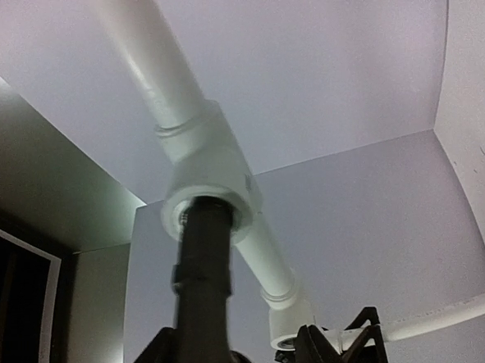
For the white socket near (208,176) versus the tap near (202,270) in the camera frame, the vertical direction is up.
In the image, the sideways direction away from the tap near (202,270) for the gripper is right.
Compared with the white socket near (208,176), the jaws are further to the right in the image.
